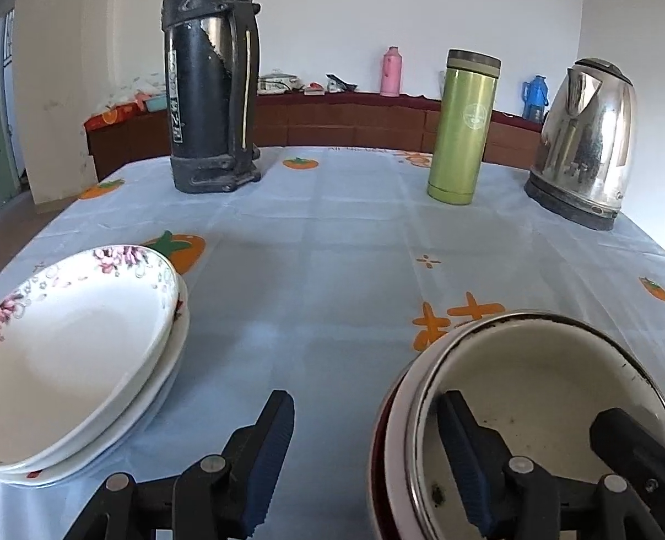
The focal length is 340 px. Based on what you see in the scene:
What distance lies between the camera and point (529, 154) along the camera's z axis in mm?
1864

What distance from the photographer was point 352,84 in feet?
6.966

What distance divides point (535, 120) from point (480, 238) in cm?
236.2

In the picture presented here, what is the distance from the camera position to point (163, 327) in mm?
143

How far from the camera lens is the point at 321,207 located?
1.181ft

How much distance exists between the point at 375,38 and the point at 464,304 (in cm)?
237.0

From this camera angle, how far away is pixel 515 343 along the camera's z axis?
114 millimetres

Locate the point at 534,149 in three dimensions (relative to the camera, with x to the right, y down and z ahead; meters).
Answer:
(1.287, -0.839, 1.840)

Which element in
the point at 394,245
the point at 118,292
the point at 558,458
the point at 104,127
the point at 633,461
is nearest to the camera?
the point at 633,461

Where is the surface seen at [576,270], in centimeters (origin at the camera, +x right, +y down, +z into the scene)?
(24.1, -0.7, 27.4)

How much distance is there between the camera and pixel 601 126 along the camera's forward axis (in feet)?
1.054

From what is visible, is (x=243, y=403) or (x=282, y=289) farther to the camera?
(x=282, y=289)

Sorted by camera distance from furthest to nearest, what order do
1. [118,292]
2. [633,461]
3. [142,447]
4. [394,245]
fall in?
[394,245], [118,292], [142,447], [633,461]

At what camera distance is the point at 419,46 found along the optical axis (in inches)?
75.98

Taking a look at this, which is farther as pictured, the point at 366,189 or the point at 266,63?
the point at 266,63

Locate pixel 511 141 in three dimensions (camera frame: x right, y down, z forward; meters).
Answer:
(1.106, -0.858, 1.840)

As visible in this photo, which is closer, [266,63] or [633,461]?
[633,461]

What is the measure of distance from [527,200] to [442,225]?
0.655 ft

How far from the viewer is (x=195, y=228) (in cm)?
32.4

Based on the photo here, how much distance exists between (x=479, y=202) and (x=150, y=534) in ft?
1.445

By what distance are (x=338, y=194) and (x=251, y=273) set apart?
178 mm

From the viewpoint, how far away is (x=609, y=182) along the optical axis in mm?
349

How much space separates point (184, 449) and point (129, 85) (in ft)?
9.047
